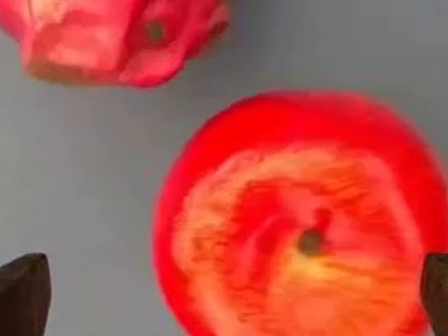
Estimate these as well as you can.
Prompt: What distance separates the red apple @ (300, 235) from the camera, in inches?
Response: 4.9 in

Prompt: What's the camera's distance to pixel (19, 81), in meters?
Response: 0.201 m

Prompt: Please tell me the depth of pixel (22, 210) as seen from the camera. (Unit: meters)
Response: 0.207 m

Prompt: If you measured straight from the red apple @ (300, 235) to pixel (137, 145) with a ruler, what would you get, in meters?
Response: 0.090 m

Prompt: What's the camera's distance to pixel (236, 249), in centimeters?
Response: 12.7 cm

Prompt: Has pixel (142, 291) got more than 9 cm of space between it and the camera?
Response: yes

